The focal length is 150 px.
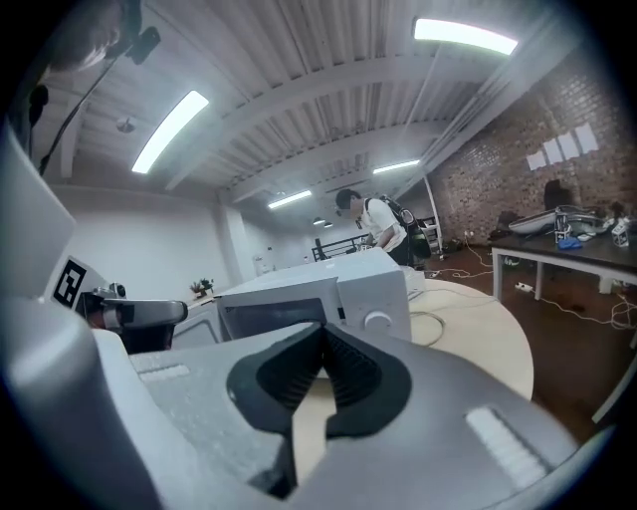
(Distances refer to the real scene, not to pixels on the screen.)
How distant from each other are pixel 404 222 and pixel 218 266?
345.4cm

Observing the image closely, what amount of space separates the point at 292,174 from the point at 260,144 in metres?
0.911

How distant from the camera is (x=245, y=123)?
1328 millimetres

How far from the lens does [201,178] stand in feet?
7.794

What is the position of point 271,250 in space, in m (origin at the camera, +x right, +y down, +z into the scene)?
(-1.732, -0.094, 4.922)

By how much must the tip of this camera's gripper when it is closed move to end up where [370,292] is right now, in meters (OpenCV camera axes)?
(0.072, 0.000, 0.091)

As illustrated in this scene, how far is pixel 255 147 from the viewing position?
218.0cm

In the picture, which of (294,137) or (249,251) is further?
(249,251)

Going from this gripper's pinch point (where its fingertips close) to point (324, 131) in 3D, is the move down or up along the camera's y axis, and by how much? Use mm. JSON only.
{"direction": "up", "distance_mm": 2199}

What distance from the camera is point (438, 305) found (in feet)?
1.432

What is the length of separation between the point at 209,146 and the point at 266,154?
3.939 ft

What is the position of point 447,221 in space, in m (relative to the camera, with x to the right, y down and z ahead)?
(3.588, -0.913, 3.589)

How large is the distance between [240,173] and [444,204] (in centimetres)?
528.0

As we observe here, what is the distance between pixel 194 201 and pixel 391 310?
12.367ft

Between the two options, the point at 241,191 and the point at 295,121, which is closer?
the point at 295,121

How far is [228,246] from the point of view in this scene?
3132mm

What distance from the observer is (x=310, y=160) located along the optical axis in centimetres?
275.5

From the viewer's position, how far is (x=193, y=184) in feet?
8.059

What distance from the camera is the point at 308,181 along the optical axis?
421.7cm

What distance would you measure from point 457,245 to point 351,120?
355.4 centimetres

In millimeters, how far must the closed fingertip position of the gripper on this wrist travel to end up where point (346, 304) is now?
114

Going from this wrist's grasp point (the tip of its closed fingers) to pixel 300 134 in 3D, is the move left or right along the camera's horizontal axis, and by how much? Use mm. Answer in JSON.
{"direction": "left", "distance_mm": 383}

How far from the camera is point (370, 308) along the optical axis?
200 millimetres

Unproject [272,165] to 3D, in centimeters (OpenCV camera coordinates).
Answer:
(-108.8, -188.3, 290.2)

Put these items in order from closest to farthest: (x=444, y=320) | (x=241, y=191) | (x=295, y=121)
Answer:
(x=444, y=320) → (x=295, y=121) → (x=241, y=191)

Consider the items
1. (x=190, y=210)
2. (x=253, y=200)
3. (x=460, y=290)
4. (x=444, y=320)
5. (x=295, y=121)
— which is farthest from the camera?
(x=253, y=200)
